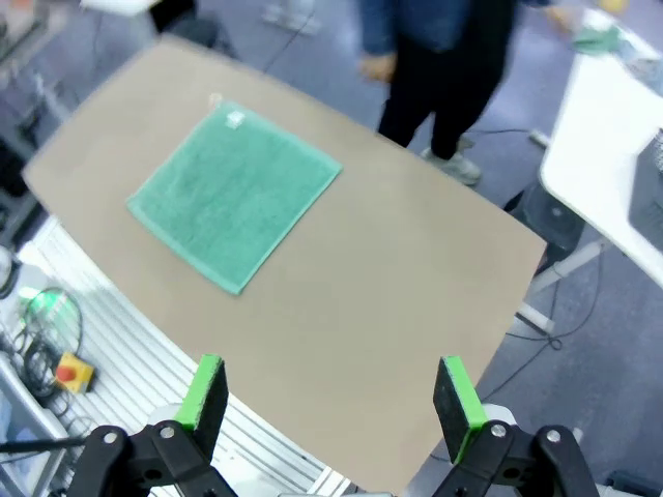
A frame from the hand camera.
The range from the camera to the point at (214, 74) is 856 mm.
The point at (47, 240) appears at a camera distance of 847 mm.
The camera sees the point at (67, 299) at a depth of 786 mm.
